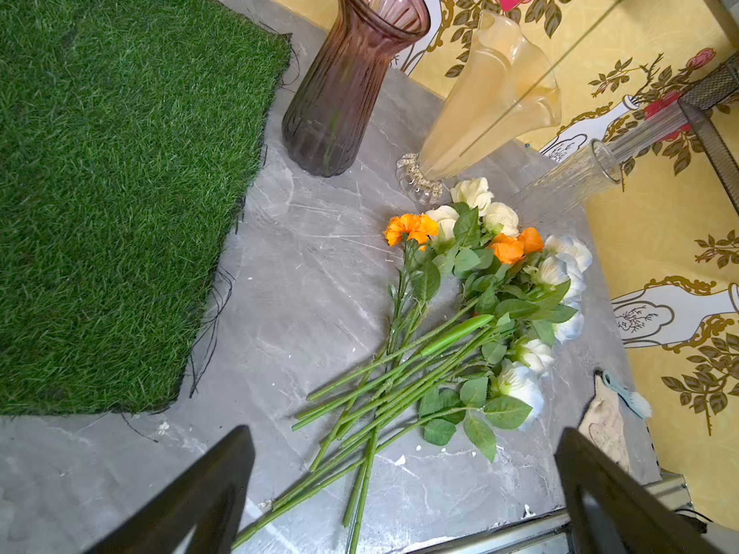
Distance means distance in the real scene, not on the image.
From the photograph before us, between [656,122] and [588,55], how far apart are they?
28.1cm

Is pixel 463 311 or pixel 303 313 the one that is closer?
pixel 303 313

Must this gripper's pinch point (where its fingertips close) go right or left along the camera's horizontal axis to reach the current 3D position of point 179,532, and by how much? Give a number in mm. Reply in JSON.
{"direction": "left", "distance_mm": 52}

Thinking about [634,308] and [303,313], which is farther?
[634,308]

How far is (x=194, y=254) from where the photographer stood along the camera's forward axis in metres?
0.323

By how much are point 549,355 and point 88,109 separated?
23.73 inches

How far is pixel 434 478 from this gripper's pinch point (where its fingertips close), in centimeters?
33.0

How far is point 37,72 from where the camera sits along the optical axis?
0.317 metres

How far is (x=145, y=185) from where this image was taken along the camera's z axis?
32.7 cm

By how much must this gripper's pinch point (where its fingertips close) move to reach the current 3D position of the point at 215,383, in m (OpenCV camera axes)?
(-0.152, 0.045, 0.213)

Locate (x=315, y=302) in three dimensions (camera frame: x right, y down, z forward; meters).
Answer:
(-0.061, 0.028, 0.376)

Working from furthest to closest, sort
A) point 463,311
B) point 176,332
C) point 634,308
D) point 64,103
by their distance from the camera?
point 634,308
point 463,311
point 64,103
point 176,332

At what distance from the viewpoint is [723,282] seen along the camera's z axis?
570 mm

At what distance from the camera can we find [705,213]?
2.002 ft

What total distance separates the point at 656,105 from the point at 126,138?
1.031 m

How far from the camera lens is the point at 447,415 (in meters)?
0.391

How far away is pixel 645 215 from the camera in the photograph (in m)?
0.715

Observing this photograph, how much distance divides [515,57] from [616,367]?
1.987 feet

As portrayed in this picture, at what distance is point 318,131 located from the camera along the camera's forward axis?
1.216 feet

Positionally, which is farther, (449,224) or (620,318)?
(620,318)

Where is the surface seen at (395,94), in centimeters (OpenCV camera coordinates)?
(5.2, -32.4, 57.6)

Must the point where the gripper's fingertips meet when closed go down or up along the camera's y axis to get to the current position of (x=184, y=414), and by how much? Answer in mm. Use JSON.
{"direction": "down", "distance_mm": 64}

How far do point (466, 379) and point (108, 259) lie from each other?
40.7 cm

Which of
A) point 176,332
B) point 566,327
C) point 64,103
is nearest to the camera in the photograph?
point 176,332

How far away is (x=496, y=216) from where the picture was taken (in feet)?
1.706

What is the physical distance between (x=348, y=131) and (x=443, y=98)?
0.388 m

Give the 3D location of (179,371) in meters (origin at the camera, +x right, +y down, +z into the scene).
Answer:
(-0.161, 0.076, 0.288)
